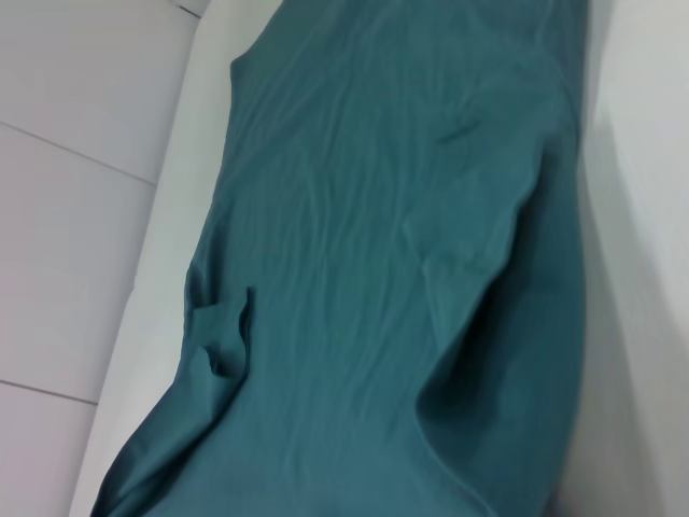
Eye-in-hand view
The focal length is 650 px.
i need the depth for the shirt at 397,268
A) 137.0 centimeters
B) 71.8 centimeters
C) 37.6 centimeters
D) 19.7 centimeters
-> C)
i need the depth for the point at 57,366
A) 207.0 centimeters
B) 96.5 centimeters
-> B)
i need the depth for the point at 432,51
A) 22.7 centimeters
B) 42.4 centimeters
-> B)
